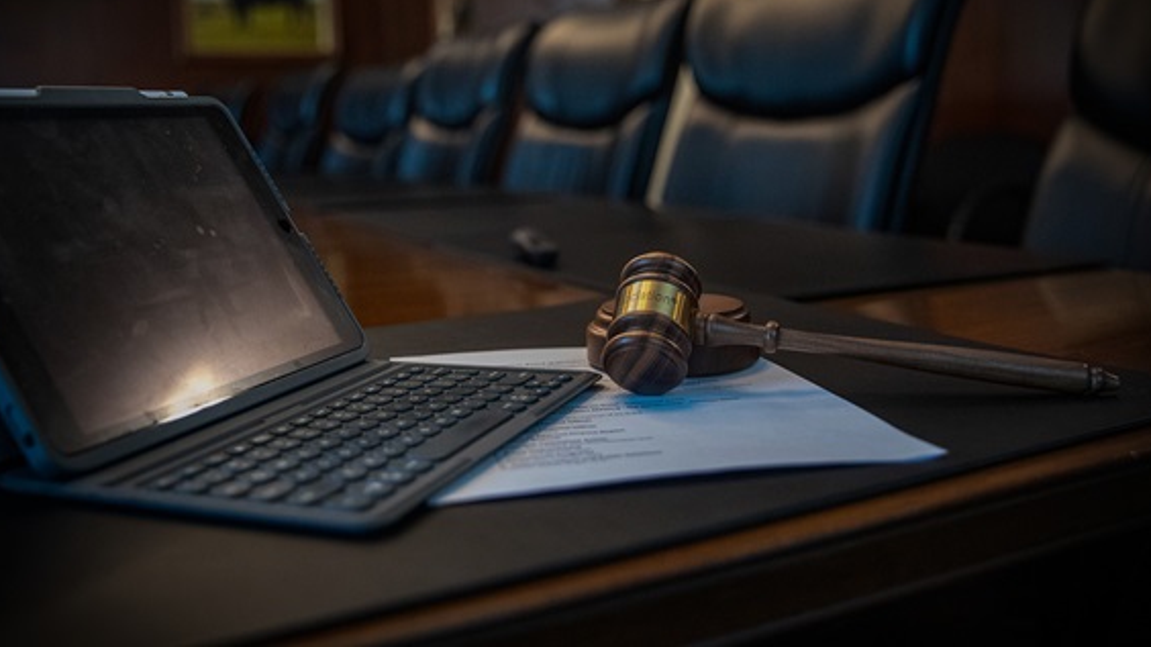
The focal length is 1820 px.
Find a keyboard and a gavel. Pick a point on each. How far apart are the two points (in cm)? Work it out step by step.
Keyboard: pixel (376, 441), depth: about 66.2 cm
Gavel: pixel (729, 339), depth: about 77.1 cm
Difference in the image plane: about 14.3 cm
Depth difference = 77.1 - 66.2 = 10.9 cm
Total distance = sqrt(difference in the image plane^2 + depth difference^2) = sqrt(14.3^2 + 10.9^2) = 18.0 cm
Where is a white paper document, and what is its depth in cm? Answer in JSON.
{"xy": [680, 429], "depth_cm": 69.6}
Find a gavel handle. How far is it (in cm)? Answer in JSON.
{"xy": [919, 356], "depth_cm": 74.6}
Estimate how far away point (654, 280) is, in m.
0.774
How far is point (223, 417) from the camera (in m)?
0.692
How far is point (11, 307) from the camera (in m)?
0.648
